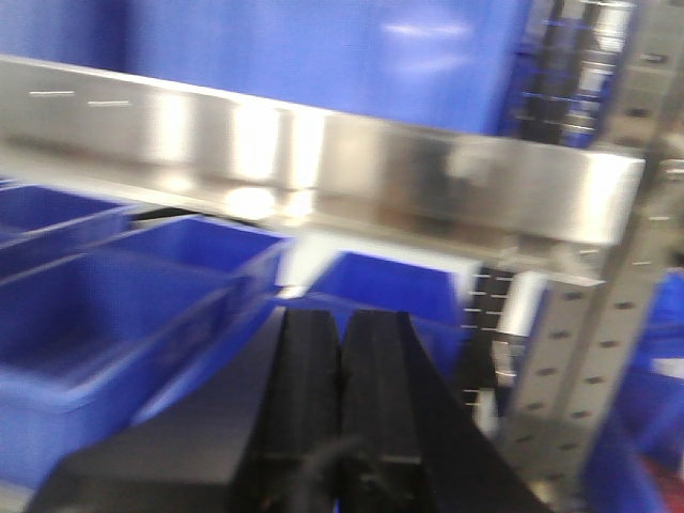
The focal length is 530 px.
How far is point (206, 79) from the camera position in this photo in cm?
50.8

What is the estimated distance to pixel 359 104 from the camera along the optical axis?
48.2 cm

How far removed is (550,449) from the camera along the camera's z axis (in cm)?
65.5

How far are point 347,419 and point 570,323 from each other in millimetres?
553

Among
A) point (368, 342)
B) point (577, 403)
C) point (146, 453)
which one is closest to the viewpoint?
point (146, 453)

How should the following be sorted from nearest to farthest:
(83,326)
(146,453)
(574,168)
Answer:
(146,453)
(574,168)
(83,326)

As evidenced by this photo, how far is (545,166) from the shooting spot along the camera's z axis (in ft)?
1.31

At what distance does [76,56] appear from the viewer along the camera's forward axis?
0.55 metres

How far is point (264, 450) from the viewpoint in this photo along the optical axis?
7.5 centimetres

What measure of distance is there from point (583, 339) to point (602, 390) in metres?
0.10

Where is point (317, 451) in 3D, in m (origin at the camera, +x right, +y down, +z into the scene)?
(-0.002, 0.032, 0.078)

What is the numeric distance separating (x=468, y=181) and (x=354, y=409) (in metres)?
0.35

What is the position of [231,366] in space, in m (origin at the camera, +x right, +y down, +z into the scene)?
(-0.016, 0.022, 0.086)

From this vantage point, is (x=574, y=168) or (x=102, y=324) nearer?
(x=574, y=168)

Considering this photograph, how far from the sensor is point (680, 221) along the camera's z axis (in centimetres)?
51.2

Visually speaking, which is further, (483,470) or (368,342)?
(368,342)

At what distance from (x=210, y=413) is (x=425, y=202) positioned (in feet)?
1.20

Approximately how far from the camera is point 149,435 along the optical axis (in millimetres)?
64

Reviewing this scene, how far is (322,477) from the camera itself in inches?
3.00

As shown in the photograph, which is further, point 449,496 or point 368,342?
point 368,342

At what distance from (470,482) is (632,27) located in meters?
0.51

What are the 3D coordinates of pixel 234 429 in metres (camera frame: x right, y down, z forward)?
(-0.012, 0.025, 0.067)

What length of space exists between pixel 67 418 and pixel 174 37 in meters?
0.52
